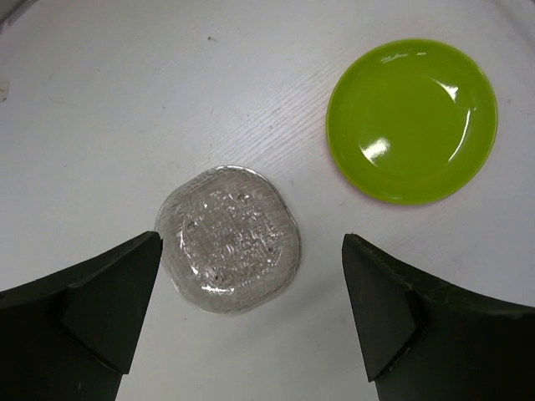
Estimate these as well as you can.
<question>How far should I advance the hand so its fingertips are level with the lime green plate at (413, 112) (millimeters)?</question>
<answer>185 millimeters forward.</answer>
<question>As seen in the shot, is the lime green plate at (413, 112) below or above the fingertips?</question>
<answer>The lime green plate at (413, 112) appears above the fingertips in the shot.</answer>
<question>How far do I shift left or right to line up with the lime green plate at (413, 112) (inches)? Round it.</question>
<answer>Probably 6 inches right.</answer>
